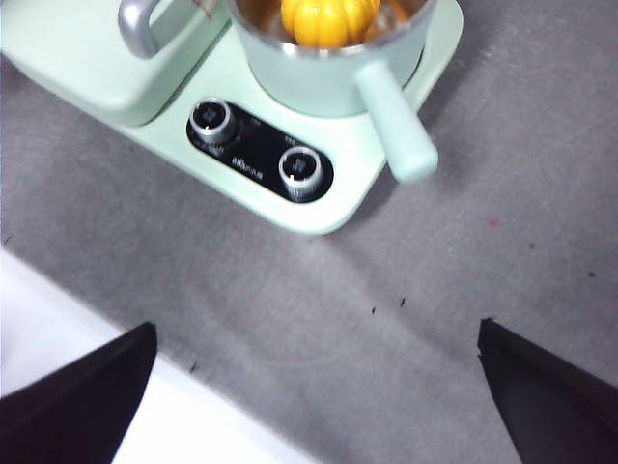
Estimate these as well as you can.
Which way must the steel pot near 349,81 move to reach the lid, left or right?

left

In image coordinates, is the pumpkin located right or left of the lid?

right

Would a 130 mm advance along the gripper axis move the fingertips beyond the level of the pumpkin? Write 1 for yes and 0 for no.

0

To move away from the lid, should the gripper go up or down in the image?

down

